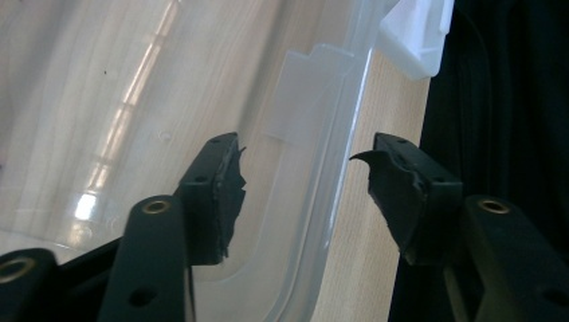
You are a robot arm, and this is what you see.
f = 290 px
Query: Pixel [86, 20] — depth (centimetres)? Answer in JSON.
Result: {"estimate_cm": 17.4}
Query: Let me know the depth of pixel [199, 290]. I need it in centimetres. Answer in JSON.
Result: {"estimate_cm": 15.8}
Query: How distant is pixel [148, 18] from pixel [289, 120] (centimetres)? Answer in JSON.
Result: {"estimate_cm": 10.9}
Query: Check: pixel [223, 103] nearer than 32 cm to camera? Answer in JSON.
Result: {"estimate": true}
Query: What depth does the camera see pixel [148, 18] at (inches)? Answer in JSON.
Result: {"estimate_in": 7.1}
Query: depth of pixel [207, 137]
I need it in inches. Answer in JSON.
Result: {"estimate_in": 6.8}
